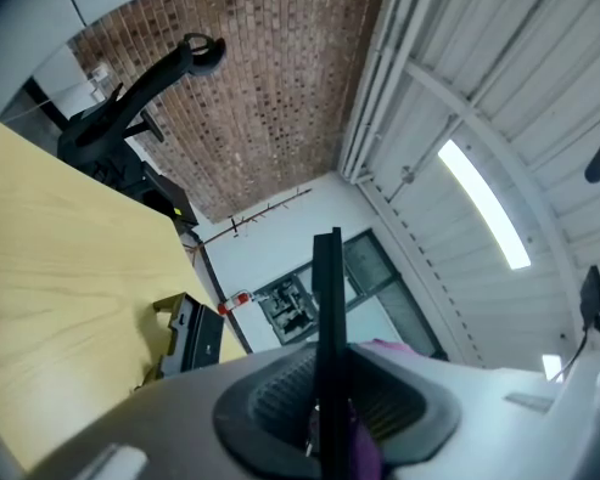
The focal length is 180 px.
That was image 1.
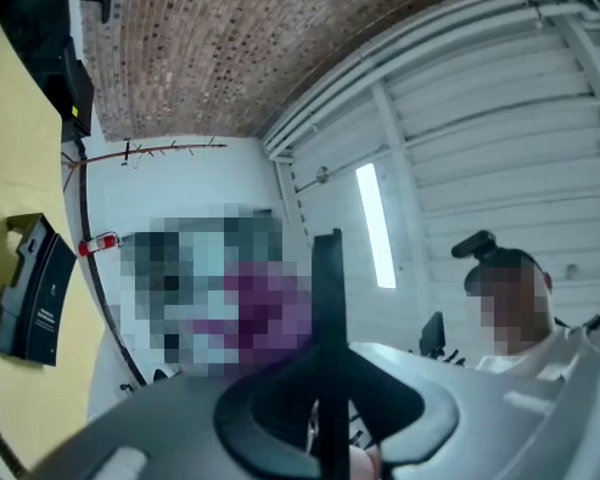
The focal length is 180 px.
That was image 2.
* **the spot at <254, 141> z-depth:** 9 ft.
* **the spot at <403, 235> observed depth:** 5 ft.
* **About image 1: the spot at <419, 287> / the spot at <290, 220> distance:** 7 ft.
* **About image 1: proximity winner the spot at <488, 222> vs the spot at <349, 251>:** The spot at <488, 222>.
